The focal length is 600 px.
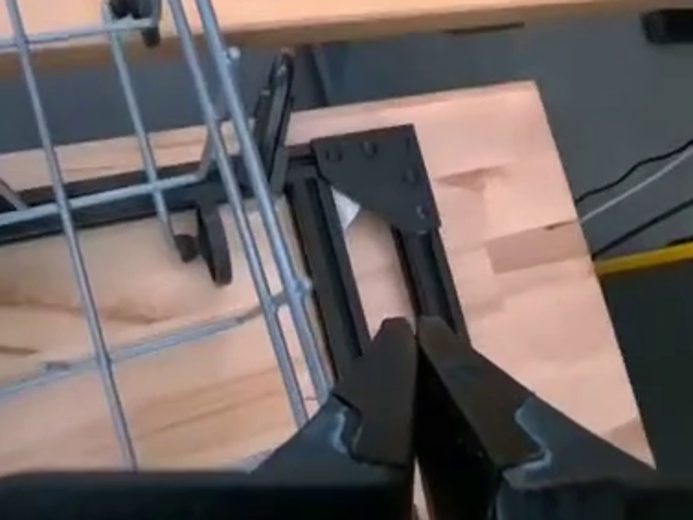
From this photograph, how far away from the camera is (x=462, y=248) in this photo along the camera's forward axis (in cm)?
36.0

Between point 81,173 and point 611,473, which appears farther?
point 81,173

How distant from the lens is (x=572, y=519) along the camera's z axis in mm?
46

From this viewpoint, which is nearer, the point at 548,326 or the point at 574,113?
the point at 548,326

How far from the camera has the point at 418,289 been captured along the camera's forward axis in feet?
1.093

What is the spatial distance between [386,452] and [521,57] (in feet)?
4.396

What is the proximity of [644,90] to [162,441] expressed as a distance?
140.4 centimetres

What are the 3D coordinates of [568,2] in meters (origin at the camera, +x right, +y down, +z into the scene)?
(0.164, -0.189, 0.430)

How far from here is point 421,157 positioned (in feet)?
1.108

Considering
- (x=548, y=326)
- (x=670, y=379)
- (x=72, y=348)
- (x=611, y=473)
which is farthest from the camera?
(x=670, y=379)

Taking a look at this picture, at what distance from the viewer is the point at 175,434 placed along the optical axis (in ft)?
0.981

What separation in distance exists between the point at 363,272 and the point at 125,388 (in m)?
0.136

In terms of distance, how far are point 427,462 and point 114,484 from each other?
6.4cm

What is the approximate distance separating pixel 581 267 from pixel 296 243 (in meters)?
0.188

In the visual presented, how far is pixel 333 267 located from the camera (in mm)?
321

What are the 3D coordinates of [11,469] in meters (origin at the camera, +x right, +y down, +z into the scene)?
(-0.151, 0.095, 0.276)

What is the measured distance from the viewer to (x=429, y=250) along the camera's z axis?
0.336m

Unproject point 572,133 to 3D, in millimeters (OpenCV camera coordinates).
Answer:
(489, -274, 1272)

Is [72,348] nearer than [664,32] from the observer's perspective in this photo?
Yes

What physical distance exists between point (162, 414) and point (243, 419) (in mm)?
40

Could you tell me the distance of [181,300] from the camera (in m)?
0.311

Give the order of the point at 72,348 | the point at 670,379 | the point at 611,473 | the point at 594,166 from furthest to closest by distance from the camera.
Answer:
the point at 594,166, the point at 670,379, the point at 72,348, the point at 611,473

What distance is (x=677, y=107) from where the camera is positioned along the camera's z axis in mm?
1376
